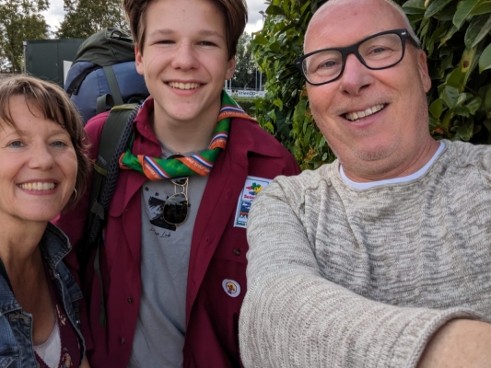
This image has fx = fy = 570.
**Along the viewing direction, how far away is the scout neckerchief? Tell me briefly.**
Estimated at 0.885 m.

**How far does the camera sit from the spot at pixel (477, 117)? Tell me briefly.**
I'd estimate 0.782 m.

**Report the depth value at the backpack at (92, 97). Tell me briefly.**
The camera is 1.177 m from the backpack at (92, 97).

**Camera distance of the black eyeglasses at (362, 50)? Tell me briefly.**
Somewhere near 0.744 m.

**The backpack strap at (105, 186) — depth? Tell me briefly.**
Its depth is about 0.915 m.

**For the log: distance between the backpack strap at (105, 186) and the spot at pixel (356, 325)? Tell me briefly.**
~0.502 m

